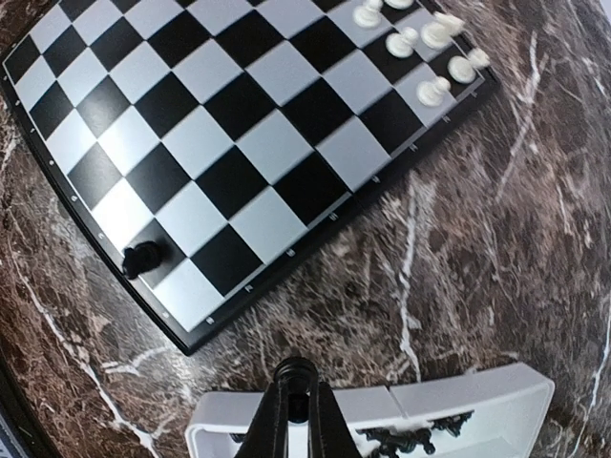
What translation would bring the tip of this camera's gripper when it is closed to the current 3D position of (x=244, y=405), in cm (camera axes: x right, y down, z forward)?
(-3.4, 6.2, 9.5)

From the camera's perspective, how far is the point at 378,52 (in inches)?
7.01

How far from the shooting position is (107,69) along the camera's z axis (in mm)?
168

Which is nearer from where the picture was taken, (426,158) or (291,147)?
(291,147)

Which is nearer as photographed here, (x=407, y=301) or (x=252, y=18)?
(x=252, y=18)

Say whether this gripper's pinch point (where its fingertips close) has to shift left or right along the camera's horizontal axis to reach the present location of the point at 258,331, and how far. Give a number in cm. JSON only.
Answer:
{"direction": "left", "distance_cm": 2.5}

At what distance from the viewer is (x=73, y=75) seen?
0.547 feet

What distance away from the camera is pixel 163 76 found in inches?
6.76

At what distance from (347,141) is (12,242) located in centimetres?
25.7

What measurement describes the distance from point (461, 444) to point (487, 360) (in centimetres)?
8.4

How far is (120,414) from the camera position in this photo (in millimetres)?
204

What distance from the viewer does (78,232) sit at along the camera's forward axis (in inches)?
7.55

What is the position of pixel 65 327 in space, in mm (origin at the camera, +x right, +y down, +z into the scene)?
(-173, 73, 196)

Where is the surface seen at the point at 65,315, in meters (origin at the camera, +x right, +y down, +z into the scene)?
(-0.171, 0.063, 0.195)

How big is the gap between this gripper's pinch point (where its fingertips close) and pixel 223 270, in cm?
10.3

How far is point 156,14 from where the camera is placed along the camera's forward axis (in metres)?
0.167

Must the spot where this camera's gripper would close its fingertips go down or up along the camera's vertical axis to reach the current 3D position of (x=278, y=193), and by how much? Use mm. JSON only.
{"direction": "up", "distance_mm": 72}

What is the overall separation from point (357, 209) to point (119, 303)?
16.8 cm

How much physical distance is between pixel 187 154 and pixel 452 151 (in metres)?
0.171

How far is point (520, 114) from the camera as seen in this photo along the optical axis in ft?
0.670

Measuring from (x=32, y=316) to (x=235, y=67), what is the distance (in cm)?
23.8

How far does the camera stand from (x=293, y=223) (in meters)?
0.184

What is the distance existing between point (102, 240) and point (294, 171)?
0.409 feet

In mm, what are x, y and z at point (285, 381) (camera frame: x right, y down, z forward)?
(-3, 46, 93)
